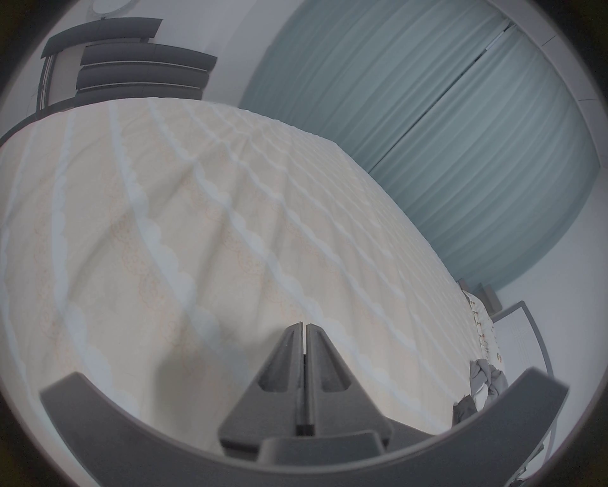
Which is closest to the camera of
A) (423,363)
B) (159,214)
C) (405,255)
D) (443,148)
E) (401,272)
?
(159,214)

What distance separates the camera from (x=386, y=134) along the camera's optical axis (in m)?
1.02

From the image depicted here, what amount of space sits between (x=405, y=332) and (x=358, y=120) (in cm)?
142.8

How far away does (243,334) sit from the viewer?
101mm

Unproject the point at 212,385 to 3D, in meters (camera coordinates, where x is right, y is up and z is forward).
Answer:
(-0.053, -0.084, 0.071)

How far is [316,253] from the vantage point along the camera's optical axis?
195 mm

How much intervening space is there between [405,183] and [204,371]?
143.4 cm

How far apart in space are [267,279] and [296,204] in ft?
0.43

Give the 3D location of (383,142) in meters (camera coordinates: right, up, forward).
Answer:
(0.615, 0.768, 1.054)

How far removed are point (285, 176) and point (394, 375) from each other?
1.079 ft

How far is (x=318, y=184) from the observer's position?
32.9cm

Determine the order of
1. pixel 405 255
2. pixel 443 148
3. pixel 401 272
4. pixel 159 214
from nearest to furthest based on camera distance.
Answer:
pixel 159 214 < pixel 401 272 < pixel 405 255 < pixel 443 148

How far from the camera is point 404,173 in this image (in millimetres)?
1071

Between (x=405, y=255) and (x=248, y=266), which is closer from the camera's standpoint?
(x=248, y=266)

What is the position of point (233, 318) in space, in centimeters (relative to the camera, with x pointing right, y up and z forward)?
(-4.8, -5.2, 10.3)

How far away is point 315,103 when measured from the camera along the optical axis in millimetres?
1156

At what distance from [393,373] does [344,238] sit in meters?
0.20

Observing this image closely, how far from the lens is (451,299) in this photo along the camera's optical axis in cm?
51.3

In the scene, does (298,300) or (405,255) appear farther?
(405,255)

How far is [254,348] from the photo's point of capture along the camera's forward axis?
0.325 ft

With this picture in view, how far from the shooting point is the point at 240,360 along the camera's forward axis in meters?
0.09

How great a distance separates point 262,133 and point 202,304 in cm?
40.5
